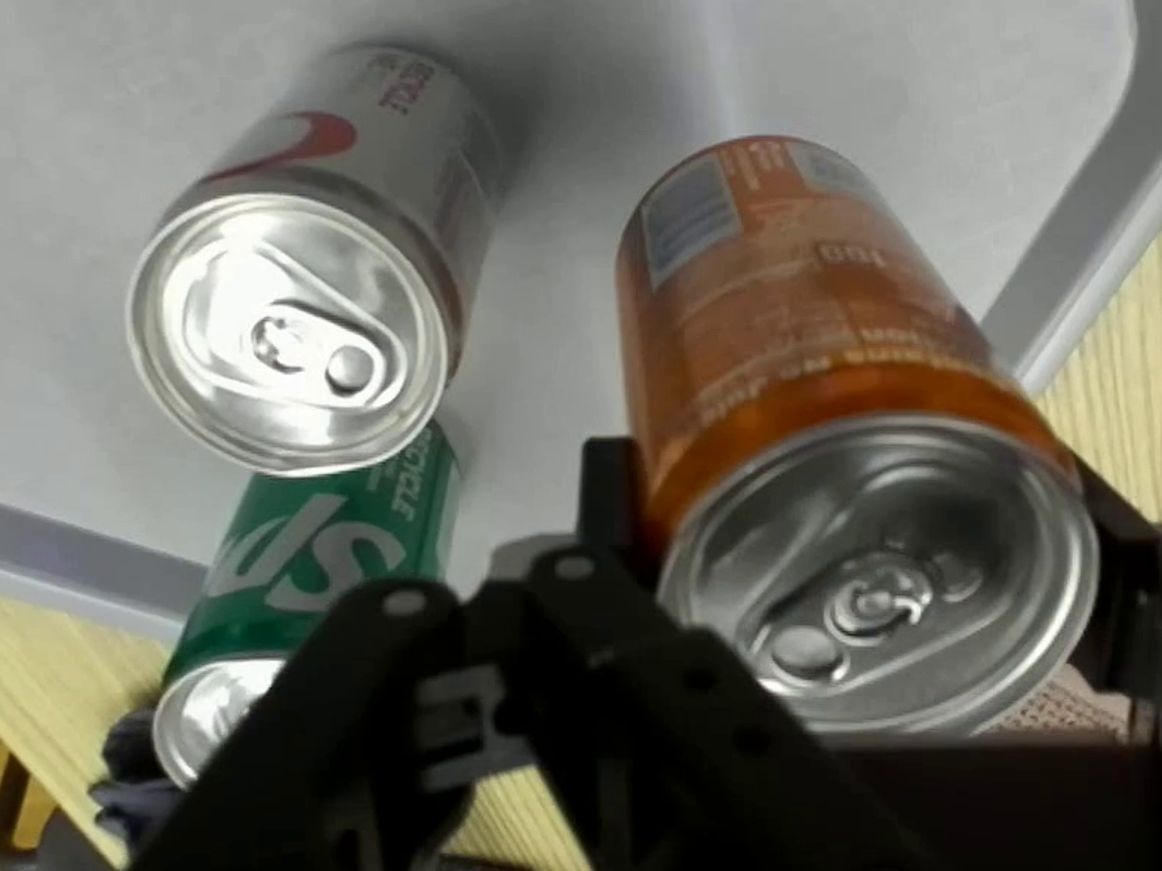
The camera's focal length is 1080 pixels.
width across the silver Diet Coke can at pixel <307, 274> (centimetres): 5.0
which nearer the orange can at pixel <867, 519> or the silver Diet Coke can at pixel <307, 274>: orange can
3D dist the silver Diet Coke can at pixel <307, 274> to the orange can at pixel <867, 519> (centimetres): 10.0
